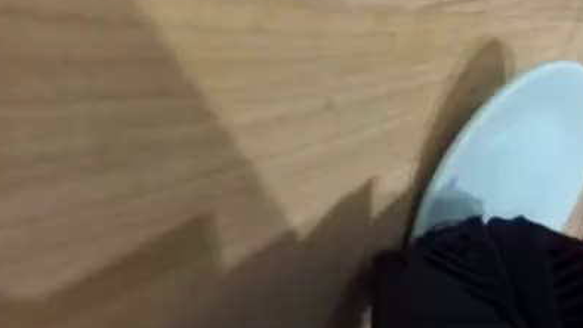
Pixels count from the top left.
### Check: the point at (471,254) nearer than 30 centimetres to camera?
yes

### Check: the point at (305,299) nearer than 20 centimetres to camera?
yes

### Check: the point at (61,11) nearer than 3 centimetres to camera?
no

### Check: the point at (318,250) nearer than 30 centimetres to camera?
yes

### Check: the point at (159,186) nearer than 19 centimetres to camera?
yes

